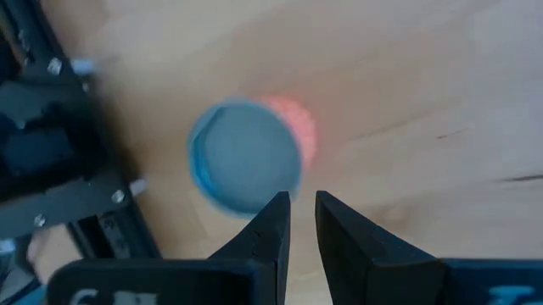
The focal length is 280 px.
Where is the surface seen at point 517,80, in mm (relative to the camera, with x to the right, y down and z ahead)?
(130, -40, 145)

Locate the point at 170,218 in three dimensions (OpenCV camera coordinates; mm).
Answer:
(-97, 59, 258)

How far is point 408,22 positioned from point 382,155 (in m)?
0.080

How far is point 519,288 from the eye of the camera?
35mm

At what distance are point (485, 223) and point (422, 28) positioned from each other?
124 mm

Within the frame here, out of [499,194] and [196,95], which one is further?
[196,95]

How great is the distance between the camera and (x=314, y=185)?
0.658 ft

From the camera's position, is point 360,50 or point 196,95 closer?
point 360,50

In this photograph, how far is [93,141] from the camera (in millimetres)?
217

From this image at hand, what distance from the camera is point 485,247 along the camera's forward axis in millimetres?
173

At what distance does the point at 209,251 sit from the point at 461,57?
24.0 centimetres

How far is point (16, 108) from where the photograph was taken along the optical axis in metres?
0.198

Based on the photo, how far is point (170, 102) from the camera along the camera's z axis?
22.3 cm

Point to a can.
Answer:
(246, 165)

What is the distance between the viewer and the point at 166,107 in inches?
8.87

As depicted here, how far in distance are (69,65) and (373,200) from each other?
256 mm

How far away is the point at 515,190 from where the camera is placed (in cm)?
15.9
